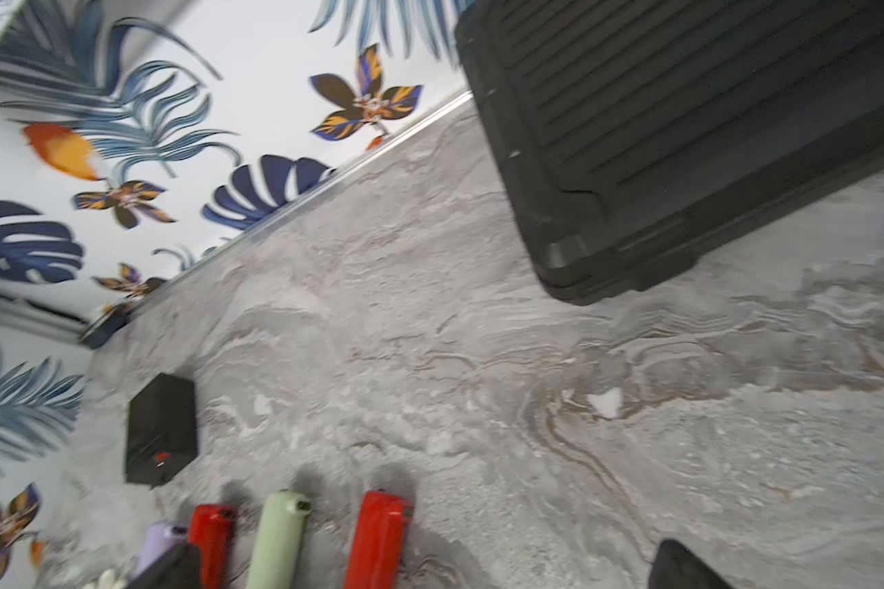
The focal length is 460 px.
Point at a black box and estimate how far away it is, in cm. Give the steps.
Position in the image: (160, 417)
Edge pixels: (128, 427), (197, 433)
Apparent span = sqrt((197 - 128)^2 + (433 - 427)^2) = 69 px
Real span ≈ 8.1 cm
Depth = focal length * real span / apparent span = 460 * 8.1 / 69 = 54.0 cm
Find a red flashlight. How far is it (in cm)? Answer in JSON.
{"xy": [211, 525], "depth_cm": 43.7}
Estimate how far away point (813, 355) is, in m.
0.25
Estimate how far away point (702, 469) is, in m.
0.26
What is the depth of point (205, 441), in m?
0.53
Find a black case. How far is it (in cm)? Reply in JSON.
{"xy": [684, 102], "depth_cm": 25.9}
